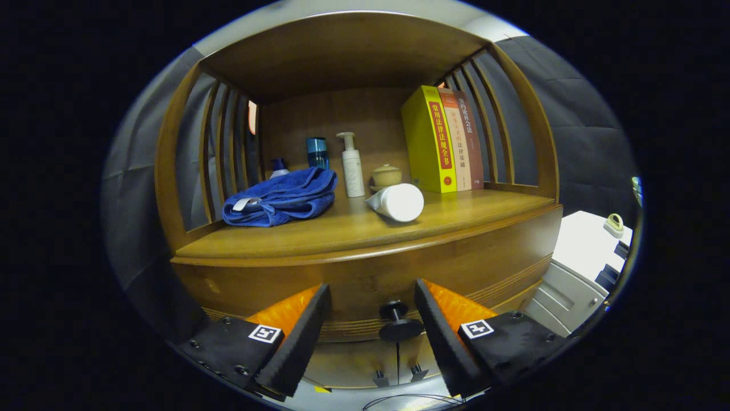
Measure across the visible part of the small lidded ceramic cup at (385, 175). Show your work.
Real size ≈ 7.2 cm
Endpoints: (372, 180), (401, 171)
Size in pixels = √((401 - 372)² + (180 - 171)²) = 30 px
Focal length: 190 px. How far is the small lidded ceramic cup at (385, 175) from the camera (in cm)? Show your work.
Distance from the camera = focal length · real size / size in pixels = 190 · 7.2 / 30 = 45.6 cm
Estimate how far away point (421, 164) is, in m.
0.411
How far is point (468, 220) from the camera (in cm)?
15.4
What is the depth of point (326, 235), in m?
0.167
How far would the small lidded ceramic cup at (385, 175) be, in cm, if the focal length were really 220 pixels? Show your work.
Distance from the camera = focal length · real size / size in pixels = 220 · 7.2 / 30 = 52.8 cm
